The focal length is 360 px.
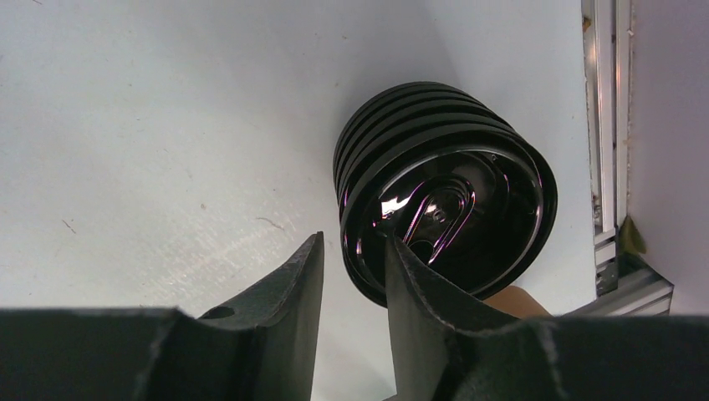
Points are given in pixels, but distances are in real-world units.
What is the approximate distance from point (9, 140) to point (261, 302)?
0.555 ft

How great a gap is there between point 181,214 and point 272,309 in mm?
149

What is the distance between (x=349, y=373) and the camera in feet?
1.025

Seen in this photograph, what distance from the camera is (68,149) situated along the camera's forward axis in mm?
172

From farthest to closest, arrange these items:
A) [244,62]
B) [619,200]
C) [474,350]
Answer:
1. [619,200]
2. [244,62]
3. [474,350]

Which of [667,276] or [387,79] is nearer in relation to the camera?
[387,79]

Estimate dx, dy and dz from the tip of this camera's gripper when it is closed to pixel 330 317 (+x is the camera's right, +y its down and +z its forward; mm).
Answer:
(-19, 71, 121)

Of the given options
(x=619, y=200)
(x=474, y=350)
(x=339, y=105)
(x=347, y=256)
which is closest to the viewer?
(x=474, y=350)

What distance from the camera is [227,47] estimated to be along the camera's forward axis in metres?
0.164

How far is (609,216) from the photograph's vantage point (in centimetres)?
30.9

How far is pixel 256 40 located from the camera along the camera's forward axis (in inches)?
6.49

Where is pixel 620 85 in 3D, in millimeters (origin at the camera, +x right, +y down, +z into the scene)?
(201, -88, 272)

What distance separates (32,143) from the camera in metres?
0.167

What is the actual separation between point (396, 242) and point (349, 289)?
0.138 meters

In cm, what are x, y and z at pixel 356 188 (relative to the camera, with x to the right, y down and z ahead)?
(0.0, -0.5, 13.4)

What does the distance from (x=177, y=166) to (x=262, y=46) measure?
76 mm

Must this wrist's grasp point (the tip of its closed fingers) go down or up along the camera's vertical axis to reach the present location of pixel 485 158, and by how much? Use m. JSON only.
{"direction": "up", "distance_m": 0.033}

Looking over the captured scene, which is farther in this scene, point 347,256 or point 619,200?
point 619,200

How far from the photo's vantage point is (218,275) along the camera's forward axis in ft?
0.749

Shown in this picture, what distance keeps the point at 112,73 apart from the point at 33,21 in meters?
0.030

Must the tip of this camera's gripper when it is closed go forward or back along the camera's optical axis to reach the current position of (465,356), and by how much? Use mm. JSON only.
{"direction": "back", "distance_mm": 103}

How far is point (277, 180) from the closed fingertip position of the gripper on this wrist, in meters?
0.075

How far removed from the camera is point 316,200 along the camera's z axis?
0.708 feet

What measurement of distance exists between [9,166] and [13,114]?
0.091 ft

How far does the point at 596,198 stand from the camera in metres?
0.302

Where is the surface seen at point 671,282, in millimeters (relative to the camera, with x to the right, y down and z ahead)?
(306, 80, 347)
